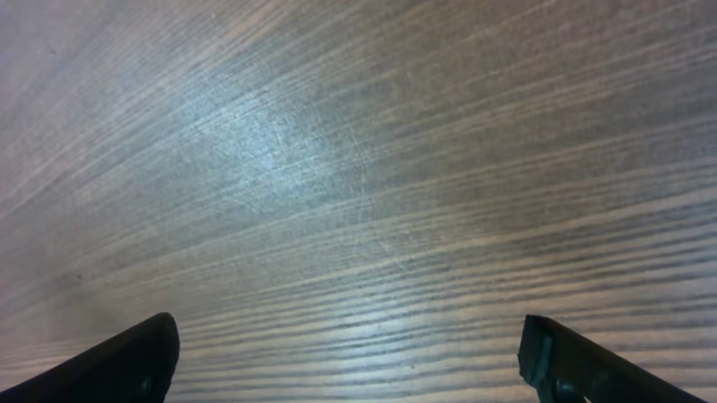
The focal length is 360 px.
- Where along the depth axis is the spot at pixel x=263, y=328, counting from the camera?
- The depth is 21.7 cm.
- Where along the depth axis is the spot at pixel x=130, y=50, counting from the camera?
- The depth is 20.0 cm.
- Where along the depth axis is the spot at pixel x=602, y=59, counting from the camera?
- The depth is 11.9 cm.
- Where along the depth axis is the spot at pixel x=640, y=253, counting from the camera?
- The depth is 13.0 cm.
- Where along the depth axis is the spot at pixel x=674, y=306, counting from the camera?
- The depth is 13.0 cm.
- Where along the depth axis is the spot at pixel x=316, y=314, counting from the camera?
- The depth is 19.8 cm.
